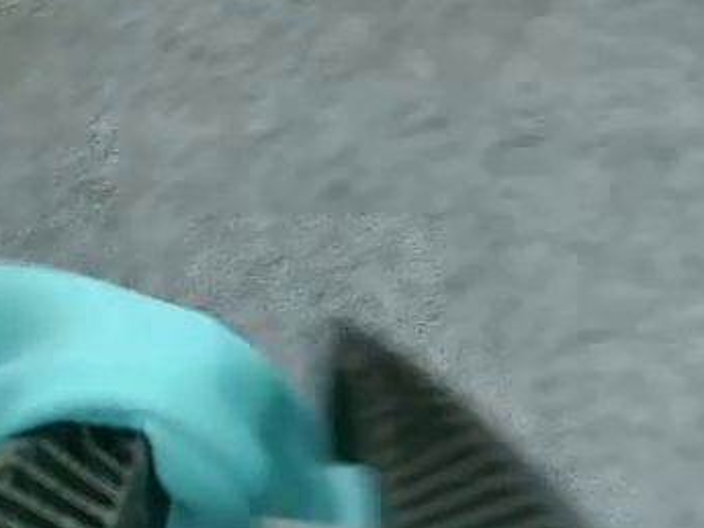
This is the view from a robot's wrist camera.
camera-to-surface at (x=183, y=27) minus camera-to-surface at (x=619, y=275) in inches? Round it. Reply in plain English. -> Depth difference is 2 inches.
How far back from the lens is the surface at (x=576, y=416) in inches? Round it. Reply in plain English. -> 11 inches.
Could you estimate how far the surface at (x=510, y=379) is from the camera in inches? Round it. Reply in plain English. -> Looks like 11 inches.
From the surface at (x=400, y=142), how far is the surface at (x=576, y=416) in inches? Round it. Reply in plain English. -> About 4 inches apart.
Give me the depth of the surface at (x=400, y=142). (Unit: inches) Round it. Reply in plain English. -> Its depth is about 12 inches.
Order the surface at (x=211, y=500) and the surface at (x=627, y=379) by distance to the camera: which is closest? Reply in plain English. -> That's the surface at (x=211, y=500).
